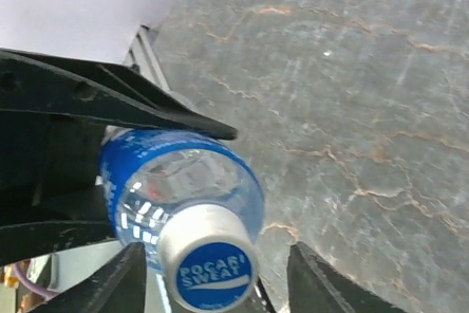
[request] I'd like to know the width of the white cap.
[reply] Approximately 2.9 cm.
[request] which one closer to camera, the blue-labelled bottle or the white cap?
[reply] The white cap.
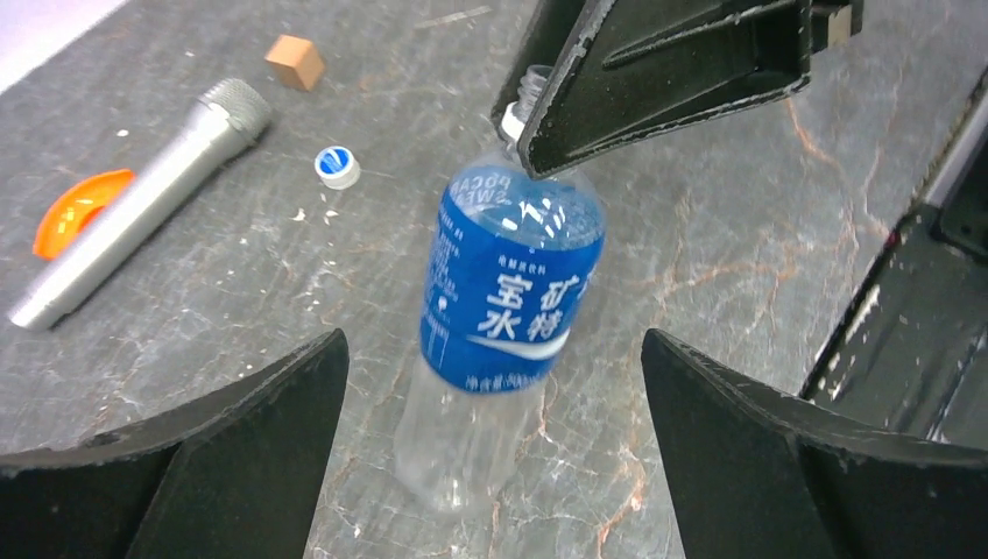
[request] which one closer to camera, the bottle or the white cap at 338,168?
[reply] The bottle.
